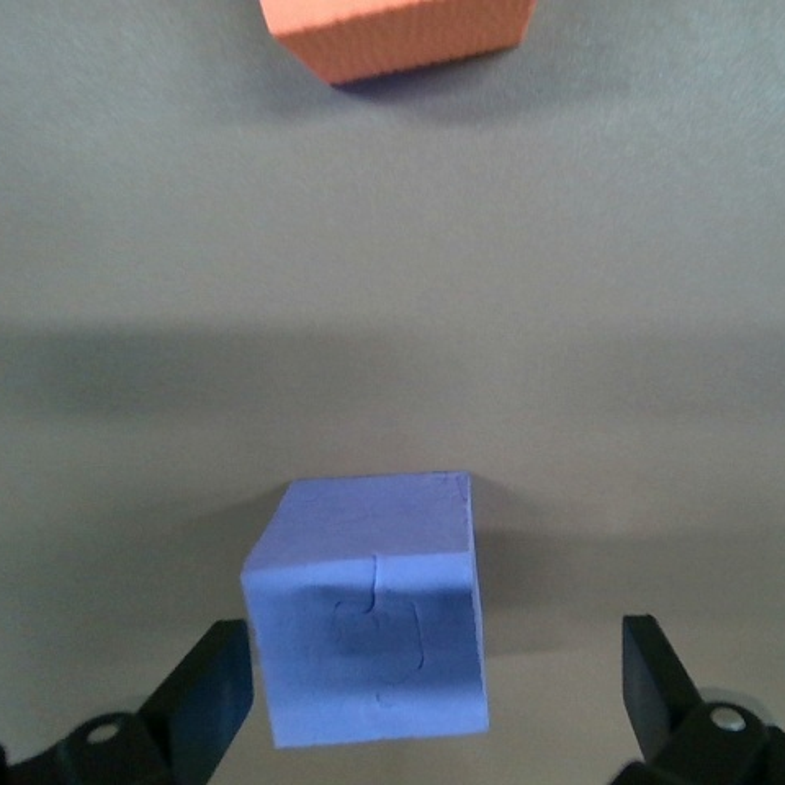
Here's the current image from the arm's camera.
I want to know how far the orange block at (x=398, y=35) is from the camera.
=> roughly 15.0 centimeters
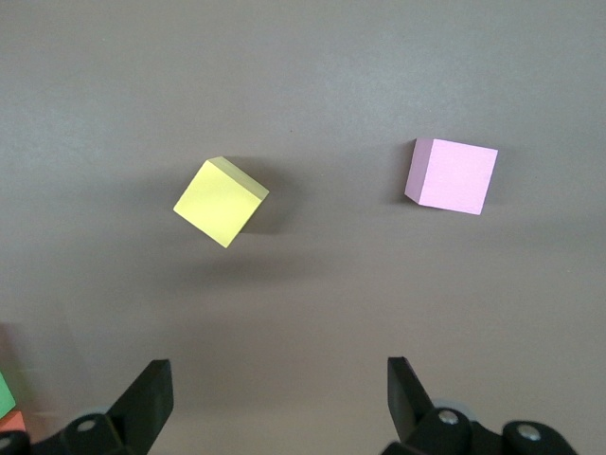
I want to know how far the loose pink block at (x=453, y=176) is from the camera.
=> roughly 32.9 centimeters
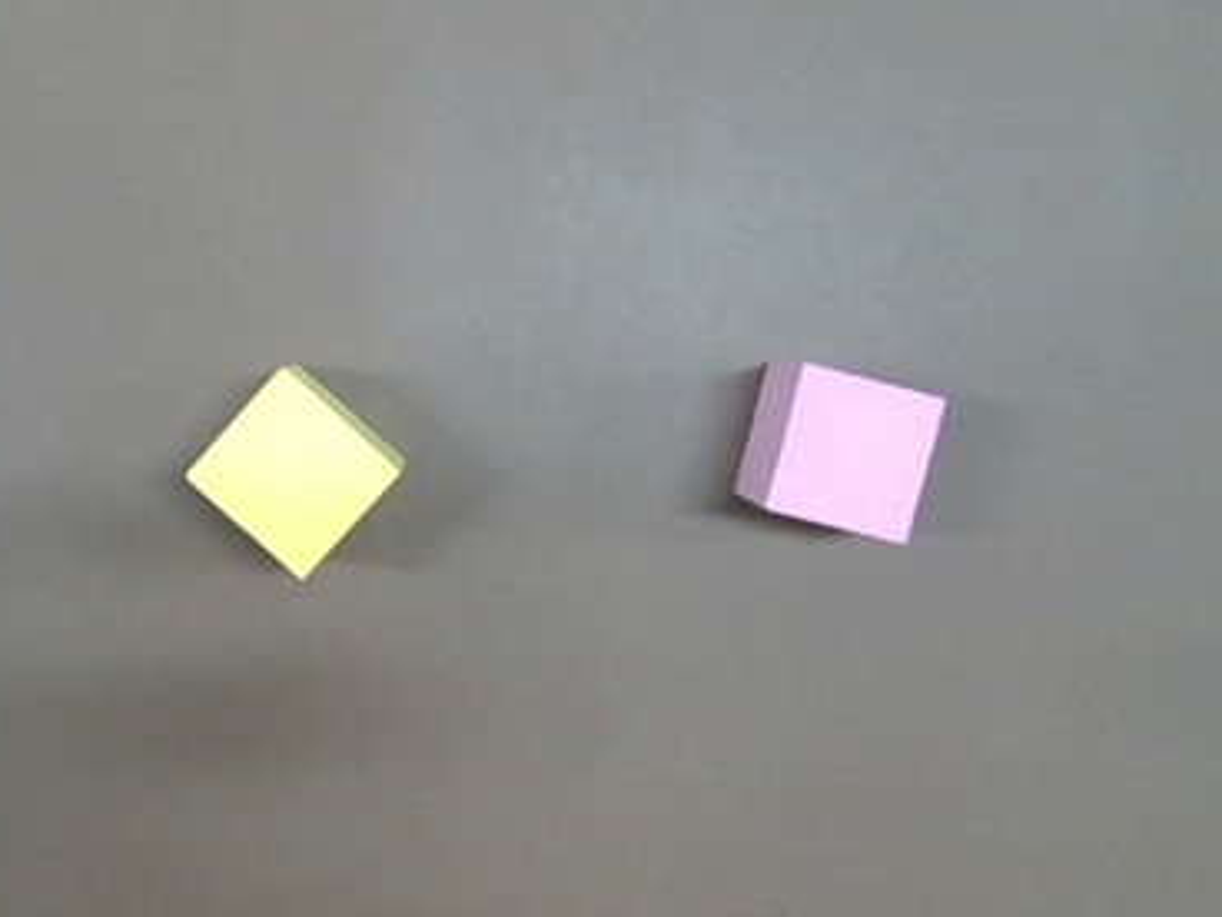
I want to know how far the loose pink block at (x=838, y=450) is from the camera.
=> roughly 50.7 centimeters
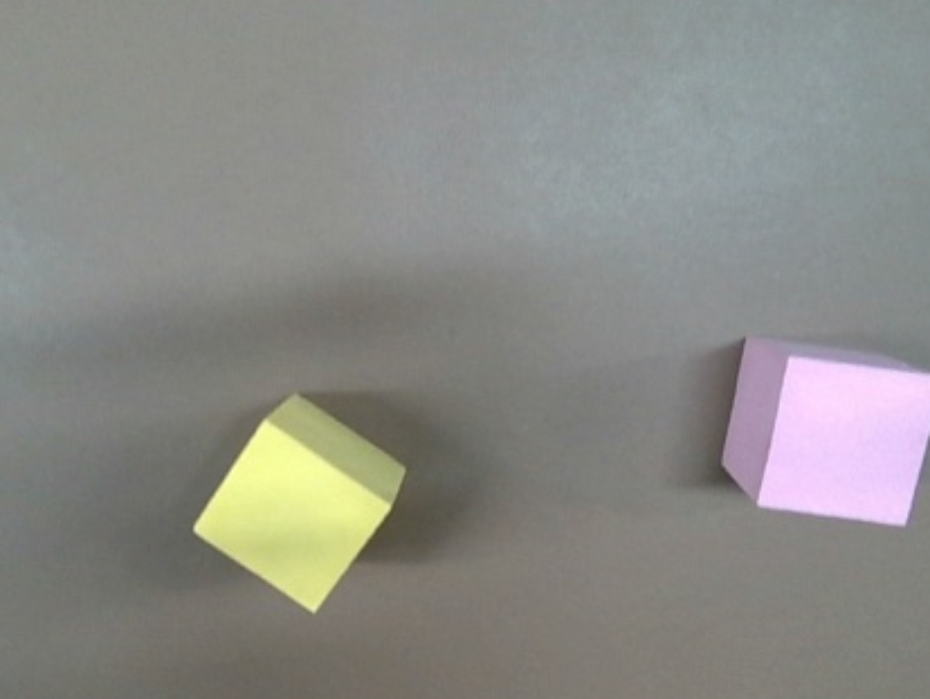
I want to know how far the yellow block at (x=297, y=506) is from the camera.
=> roughly 35.9 centimeters
